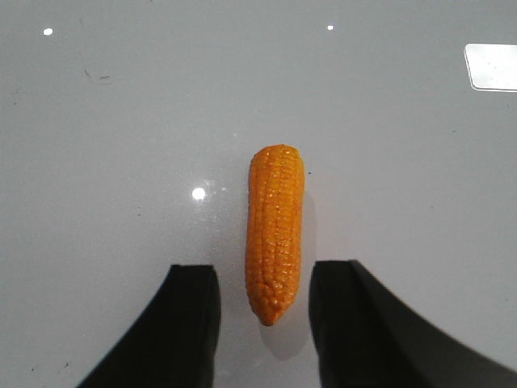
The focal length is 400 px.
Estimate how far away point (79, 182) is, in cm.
35.3
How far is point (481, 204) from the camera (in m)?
0.320
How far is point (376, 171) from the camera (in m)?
0.342
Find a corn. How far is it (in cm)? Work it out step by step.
Position in the image: (277, 175)
Edges: (270, 325), (278, 144)
Size in pixels = √((278 − 270)² + (325 − 144)²) = 181 px
Actual size ≈ 13.3 cm
Depth = focal length × actual size ÷ size in pixels = 400 × 13.3 ÷ 181 = 29.4 cm
